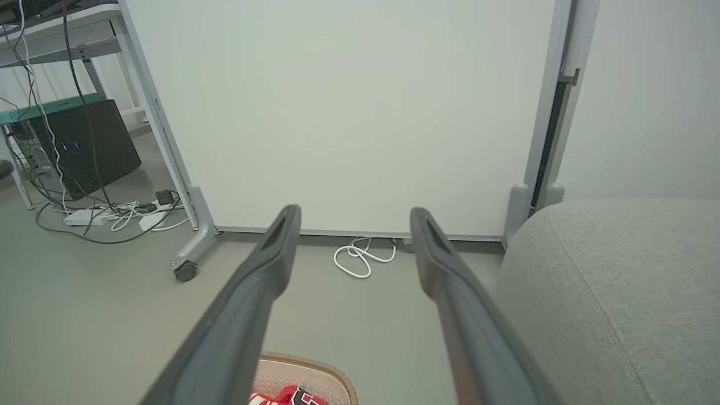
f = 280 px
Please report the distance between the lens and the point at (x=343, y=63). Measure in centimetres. 61.8 cm.
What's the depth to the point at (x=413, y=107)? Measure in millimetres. 638 mm.
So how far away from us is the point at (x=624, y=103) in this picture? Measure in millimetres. 550 mm.
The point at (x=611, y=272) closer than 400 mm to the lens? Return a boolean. True
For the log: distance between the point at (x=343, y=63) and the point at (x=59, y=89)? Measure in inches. 114.6 in.
